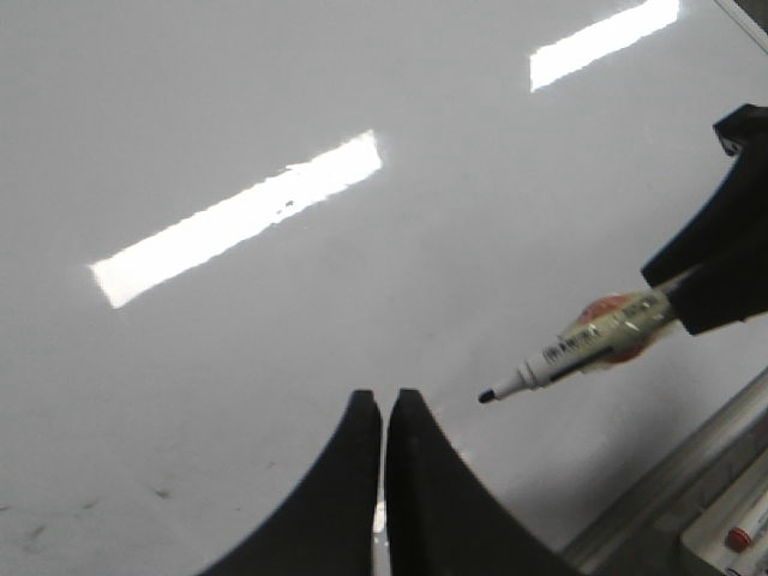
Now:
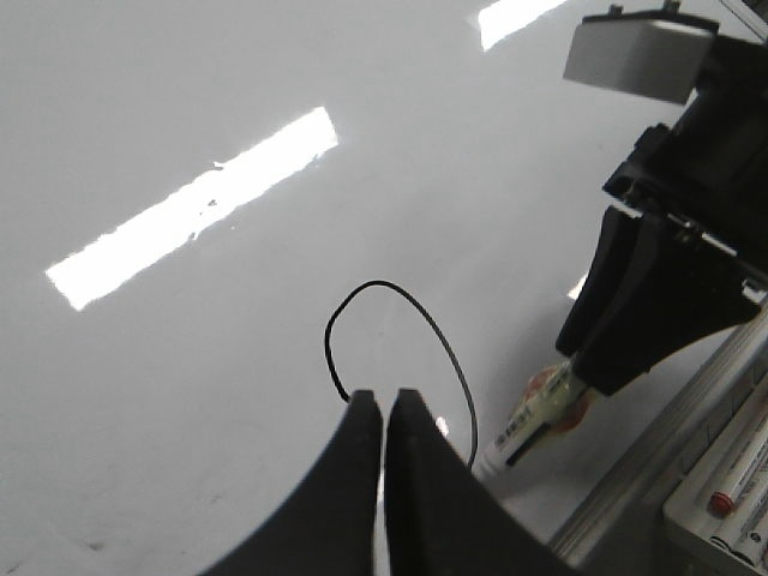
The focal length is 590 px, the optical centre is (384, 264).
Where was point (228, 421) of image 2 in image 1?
[286, 397]
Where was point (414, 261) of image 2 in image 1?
[462, 271]
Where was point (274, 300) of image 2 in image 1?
[333, 294]
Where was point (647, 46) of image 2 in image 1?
moved
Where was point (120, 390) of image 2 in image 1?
[195, 359]
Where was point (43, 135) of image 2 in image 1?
[146, 129]
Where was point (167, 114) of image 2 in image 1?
[252, 120]
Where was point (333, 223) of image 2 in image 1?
[391, 230]
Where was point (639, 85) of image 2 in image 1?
moved
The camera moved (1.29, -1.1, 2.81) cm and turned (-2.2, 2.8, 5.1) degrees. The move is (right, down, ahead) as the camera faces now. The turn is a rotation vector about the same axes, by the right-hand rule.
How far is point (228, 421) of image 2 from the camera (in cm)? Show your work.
Same point in image 1: (286, 397)
Lens distortion: small
With the camera's turn undone = (286, 397) rotated by (2.2, -2.8, -5.1) degrees = (268, 384)
Disparity in x = 268 − 228 = 40 px
Pixels from centre = 268 − 384 = -116 px
Depth = (focal length × move right − pixels from centre × move ahead) / disparity = (590 × 1.29 − (-116) × 2.81) / 40 = (761.1 − (-325.96)) / 40 = 1087.06 / 40 = 27.2 cm
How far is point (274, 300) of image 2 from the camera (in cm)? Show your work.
Same point in image 1: (333, 294)
Lens distortion: small
With the camera's turn undone = (333, 294) rotated by (2.2, -2.8, -5.1) degrees = (306, 277)
Disparity in x = 306 − 274 = 32 px
Pixels from centre = 306 − 384 = -78 px
Depth = (focal length × move right − pixels from centre × move ahead) / disparity = (590 × 1.29 − (-78) × 2.81) / 32 = (761.1 − (-219.18)) / 32 = 980.28 / 32 = 30.6 cm
